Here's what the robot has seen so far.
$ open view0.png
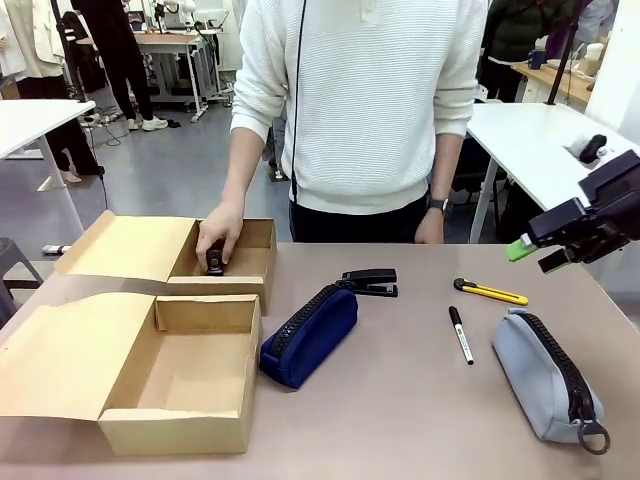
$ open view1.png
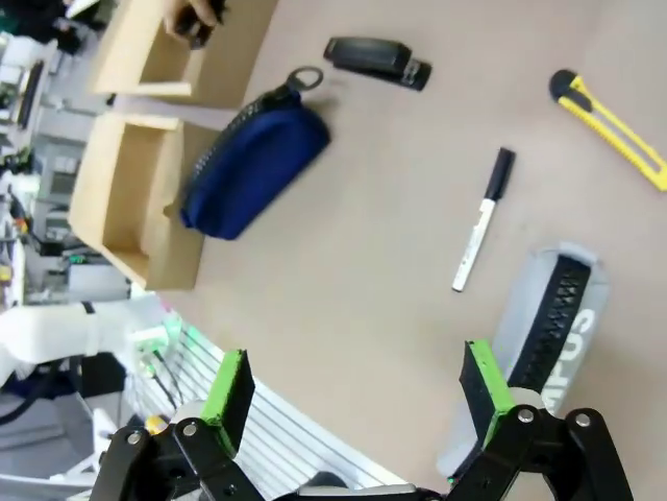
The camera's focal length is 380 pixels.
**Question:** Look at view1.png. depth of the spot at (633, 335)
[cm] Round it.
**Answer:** 25 centimetres.

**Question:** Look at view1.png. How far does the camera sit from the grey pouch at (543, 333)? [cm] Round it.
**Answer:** 22 centimetres.

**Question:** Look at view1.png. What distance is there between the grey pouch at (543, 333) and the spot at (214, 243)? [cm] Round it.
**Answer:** 44 centimetres.

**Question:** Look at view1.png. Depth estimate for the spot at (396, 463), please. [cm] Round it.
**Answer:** 37 centimetres.

